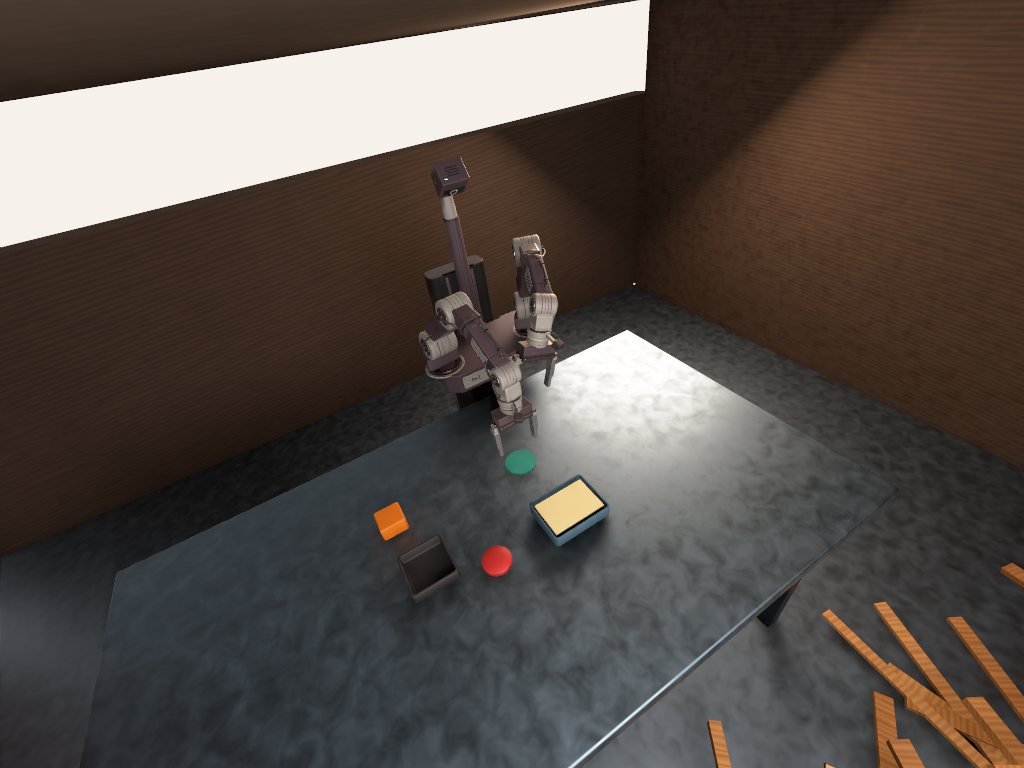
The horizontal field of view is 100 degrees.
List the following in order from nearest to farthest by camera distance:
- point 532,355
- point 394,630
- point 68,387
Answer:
point 394,630, point 532,355, point 68,387

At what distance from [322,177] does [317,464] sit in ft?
5.419

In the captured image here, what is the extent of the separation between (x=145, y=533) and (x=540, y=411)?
2447 mm

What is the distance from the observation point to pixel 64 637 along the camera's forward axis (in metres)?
2.010

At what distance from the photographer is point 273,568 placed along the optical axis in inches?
47.38

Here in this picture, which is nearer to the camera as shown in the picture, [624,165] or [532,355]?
[532,355]

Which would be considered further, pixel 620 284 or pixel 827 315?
pixel 620 284

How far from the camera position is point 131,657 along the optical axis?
106.4cm

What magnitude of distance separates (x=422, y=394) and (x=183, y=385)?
4.529 ft

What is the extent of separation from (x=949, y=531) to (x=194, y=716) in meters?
2.731

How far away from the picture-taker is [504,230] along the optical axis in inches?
117.99

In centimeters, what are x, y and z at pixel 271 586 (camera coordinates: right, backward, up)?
(-64.8, -116.2, -54.6)

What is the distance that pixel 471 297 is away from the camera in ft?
5.231

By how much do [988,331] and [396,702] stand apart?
107.99 inches

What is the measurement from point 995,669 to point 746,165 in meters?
2.527

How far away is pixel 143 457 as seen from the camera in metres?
2.544

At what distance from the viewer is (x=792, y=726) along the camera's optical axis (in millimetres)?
1430

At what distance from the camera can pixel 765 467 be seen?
1.246m

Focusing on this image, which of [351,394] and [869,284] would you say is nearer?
[869,284]

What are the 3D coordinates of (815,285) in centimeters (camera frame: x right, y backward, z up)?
(176.1, -250.1, 57.1)

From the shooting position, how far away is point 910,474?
2.082m

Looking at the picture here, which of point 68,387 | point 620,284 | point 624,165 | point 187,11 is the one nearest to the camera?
point 187,11

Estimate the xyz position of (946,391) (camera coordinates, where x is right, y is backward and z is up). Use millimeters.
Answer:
(2178, -2161, -38)
